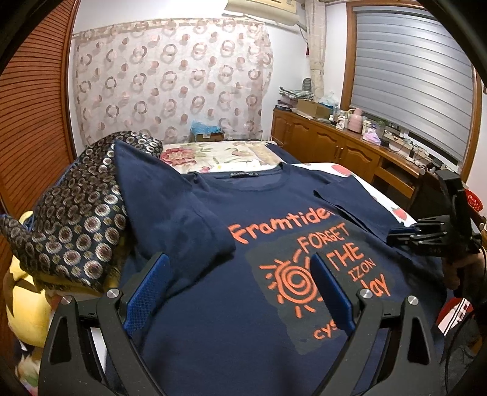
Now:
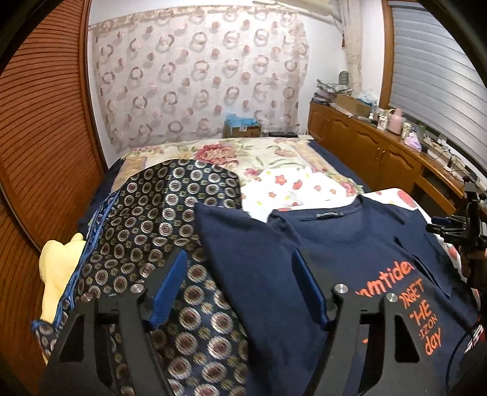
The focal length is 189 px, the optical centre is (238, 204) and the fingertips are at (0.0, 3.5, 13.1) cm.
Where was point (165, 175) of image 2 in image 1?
[110, 141]
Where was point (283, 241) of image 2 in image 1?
[194, 189]
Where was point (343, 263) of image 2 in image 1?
[249, 205]
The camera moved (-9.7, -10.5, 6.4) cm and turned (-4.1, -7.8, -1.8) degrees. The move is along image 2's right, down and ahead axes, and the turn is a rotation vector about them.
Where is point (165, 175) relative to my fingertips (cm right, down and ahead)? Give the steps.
Same point in image 1: (110, 141)
Lens distortion: too large to triangulate
Estimated depth: about 22.7 cm
Right of the camera: about -9.4 cm
Down from the camera: about -3.7 cm
Offset = (right, down, depth) - fingertips = (-9.4, -3.7, 22.7) - (0.0, 3.5, 13.1) = (-9.4, -7.2, 9.6) cm
Would closing now pinch that exact spot? no
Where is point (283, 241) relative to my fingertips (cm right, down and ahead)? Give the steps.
Same point in image 1: (194, 189)
Lens distortion: small
With the camera's turn undone = (194, 189) rotated by (4.1, 7.8, 1.8) degrees = (221, 175)
Disparity in y = 175 - 241 = -66 px
Pixels from centre = 175 - 204 = -29 px
Depth = (focal length * move down - pixels from centre * move ahead) / disparity = (189 * (-10.5) - (-29) * 6.4) / (-66) = (-1984.5 - (-185.6)) / (-66) = -1798.9 / (-66) = 27.3 cm
Right of the camera = (x - centre x) * depth / focal length = (283 - 238) * 27.3 / 189 = 6.5 cm
Down from the camera = (y - centre y) * depth / focal length = (241 - 204) * 27.3 / 189 = 5.3 cm
Offset = (right, down, depth) - fingertips = (6.5, 5.3, 27.3) - (0.0, 3.5, 13.1) = (6.5, 1.8, 14.2) cm
Would closing now pinch that exact spot? no
